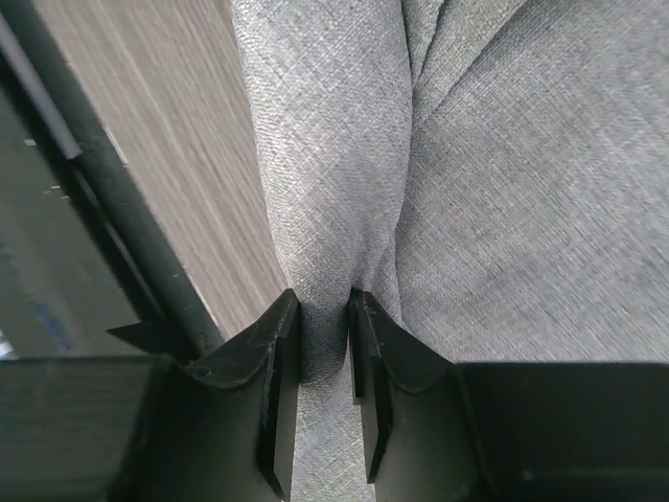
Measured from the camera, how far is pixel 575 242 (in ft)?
0.431

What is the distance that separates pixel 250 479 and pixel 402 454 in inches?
1.02

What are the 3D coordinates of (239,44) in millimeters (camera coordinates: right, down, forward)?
(-28, -60, 119)

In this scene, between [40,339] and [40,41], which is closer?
[40,41]

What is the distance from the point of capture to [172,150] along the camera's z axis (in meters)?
0.166

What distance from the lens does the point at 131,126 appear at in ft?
0.552

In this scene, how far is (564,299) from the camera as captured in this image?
0.455 feet

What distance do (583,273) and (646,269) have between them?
17mm

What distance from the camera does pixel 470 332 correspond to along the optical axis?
0.153 metres

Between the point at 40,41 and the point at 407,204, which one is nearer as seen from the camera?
the point at 407,204

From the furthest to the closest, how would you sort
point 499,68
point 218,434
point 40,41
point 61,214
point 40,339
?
point 40,339
point 61,214
point 40,41
point 499,68
point 218,434

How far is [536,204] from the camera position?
0.431ft

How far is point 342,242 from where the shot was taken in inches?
4.97

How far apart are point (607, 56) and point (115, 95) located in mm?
174

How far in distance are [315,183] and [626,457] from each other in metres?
0.101

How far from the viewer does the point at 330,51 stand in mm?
115

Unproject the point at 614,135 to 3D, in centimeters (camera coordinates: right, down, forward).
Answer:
(8.2, -3.4, 11.9)
